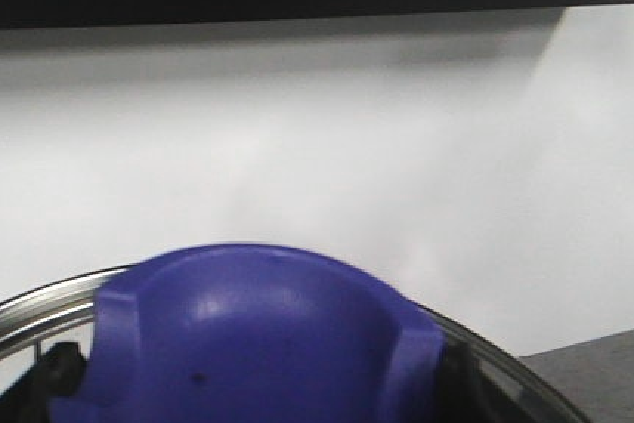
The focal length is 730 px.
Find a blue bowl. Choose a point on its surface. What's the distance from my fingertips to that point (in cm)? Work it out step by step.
Where the fingertips would meet: at (256, 396), depth: about 11.6 cm
Blue bowl: at (247, 422), depth: about 10.9 cm
Ahead = object depth - fingertip depth = 10.9 - 11.6 = -0.7 cm
Right of the fingertips: about -0.1 cm
Down from the fingertips: about 0.2 cm
Distance = sqrt(ahead^2 + right^2 + down^2) = sqrt((-0.7)^2 + (-0.1)^2 + 0.2^2) = 0.7 cm
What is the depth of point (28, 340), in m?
0.171
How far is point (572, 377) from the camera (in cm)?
59.6
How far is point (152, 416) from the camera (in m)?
0.105
